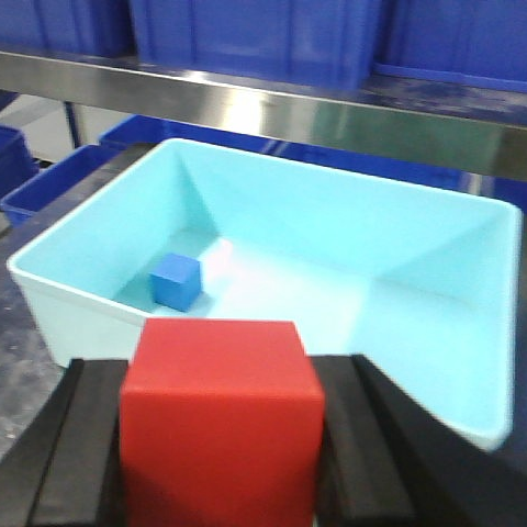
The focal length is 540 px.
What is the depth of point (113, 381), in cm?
10.2
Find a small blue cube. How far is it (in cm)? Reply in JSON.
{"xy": [177, 280], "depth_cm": 47.0}
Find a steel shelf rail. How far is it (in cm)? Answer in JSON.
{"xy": [303, 110], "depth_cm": 64.9}
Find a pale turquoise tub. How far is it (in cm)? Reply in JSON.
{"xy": [458, 362], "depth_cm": 42.9}
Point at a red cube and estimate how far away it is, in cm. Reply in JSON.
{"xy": [221, 422], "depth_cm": 8.9}
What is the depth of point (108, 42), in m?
0.80
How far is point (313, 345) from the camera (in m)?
0.45
